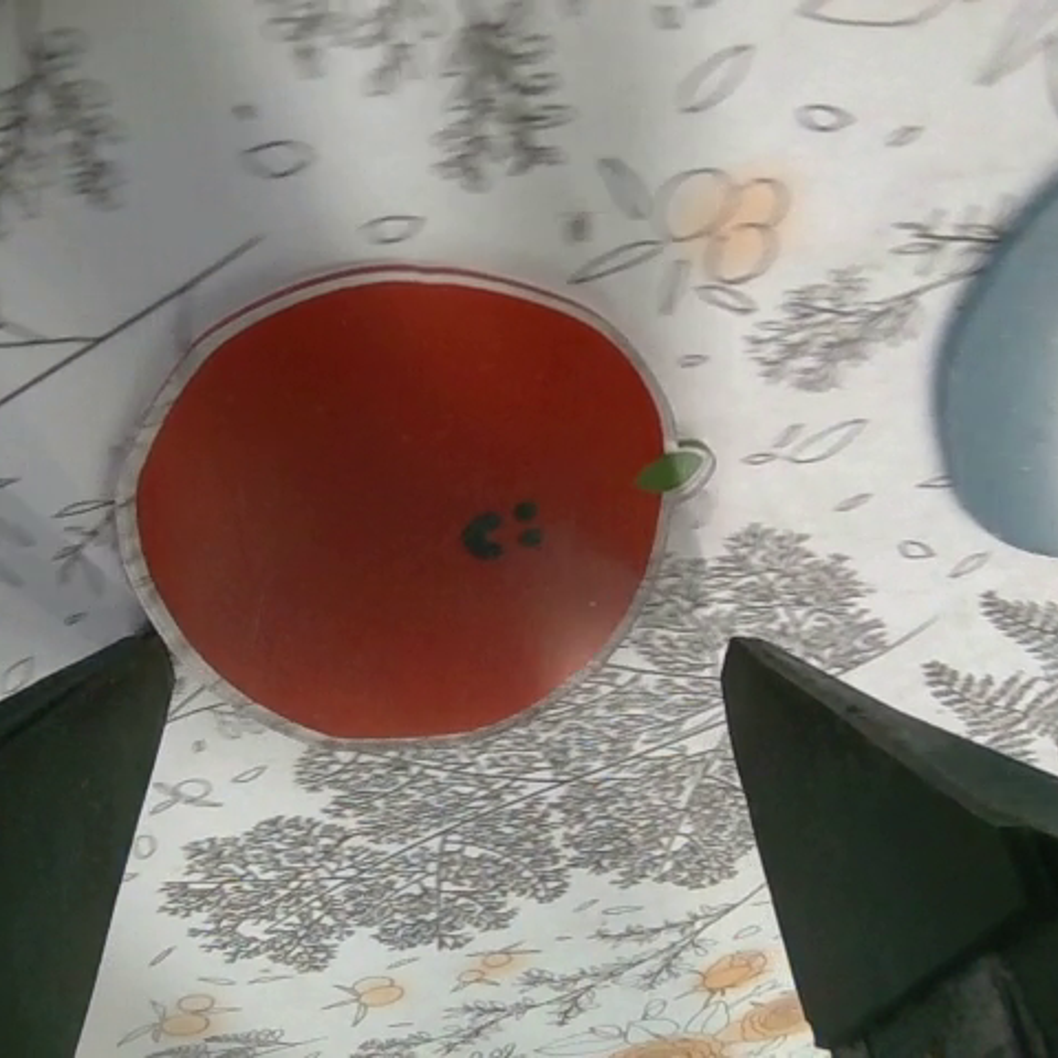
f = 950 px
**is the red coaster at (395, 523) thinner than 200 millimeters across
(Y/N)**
Y

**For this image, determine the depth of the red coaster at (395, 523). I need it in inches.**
5.4 inches

